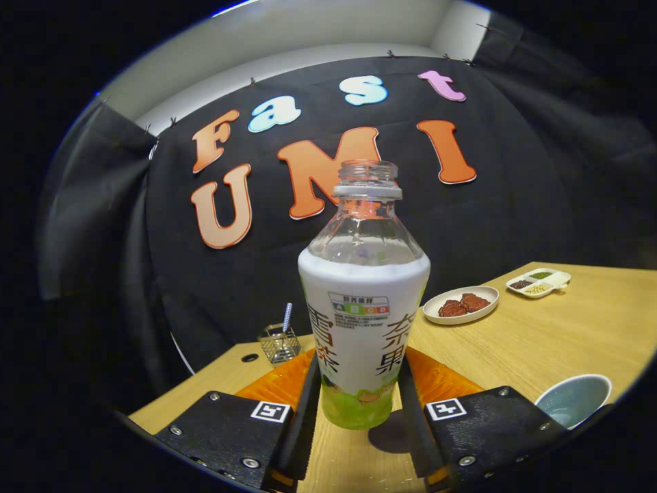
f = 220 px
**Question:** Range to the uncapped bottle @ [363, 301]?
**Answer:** 7.7 centimeters

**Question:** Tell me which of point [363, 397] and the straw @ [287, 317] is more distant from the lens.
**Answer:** the straw @ [287, 317]

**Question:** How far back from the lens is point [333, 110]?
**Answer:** 67.3 centimeters

